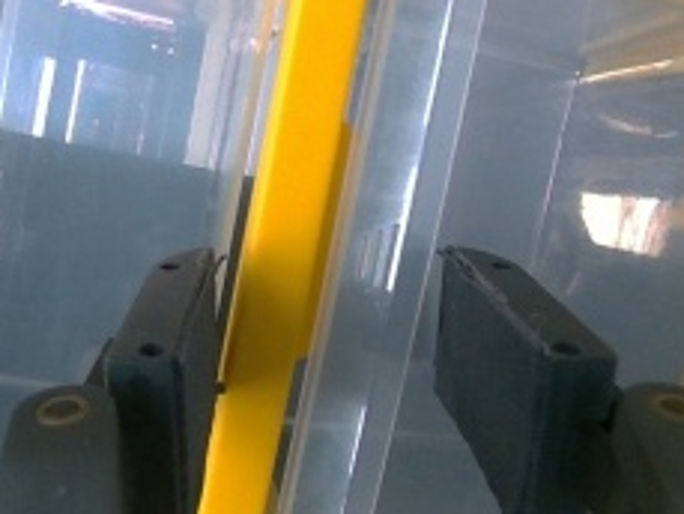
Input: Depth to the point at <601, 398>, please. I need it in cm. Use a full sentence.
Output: The estimated depth of the point at <601, 398> from the camera is 7.6 cm.
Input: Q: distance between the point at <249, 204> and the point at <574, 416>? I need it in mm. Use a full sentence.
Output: In the real scene, the point at <249, 204> and the point at <574, 416> are separated by 60 mm, point to point.
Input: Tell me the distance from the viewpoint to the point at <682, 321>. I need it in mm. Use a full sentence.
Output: Looking through the camera, the point at <682, 321> is about 135 mm away.
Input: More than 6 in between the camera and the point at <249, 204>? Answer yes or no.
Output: no
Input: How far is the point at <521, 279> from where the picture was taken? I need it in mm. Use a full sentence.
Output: The camera is separated from the point at <521, 279> by 93 mm.
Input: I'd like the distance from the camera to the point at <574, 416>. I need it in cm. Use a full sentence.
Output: The z-distance from the camera to the point at <574, 416> is 7.6 cm.
